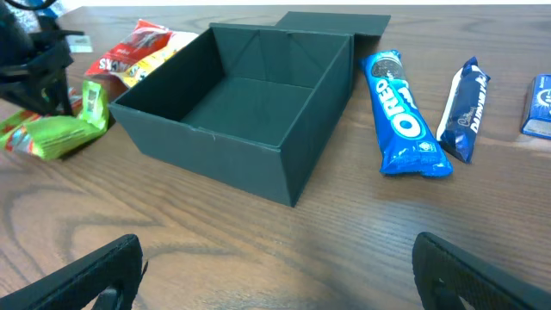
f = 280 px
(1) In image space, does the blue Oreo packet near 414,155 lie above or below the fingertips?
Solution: In the picture, the blue Oreo packet near 414,155 is above the fingertips.
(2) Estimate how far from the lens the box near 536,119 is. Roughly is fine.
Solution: The depth of the box near 536,119 is 26 centimetres.
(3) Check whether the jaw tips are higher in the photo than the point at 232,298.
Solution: Yes.
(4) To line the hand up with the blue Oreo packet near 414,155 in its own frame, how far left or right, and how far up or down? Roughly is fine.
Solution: The sideways and vertical offset from the gripper's axis to the blue Oreo packet near 414,155 is 12 centimetres right and 3 centimetres down.
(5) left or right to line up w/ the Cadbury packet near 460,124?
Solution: For alignment with the Cadbury packet near 460,124, the direction of travel is right.
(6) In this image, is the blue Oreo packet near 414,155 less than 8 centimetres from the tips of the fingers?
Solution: No.
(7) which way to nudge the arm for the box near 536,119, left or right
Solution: With the gripper as reference, the box near 536,119 sits to the right.
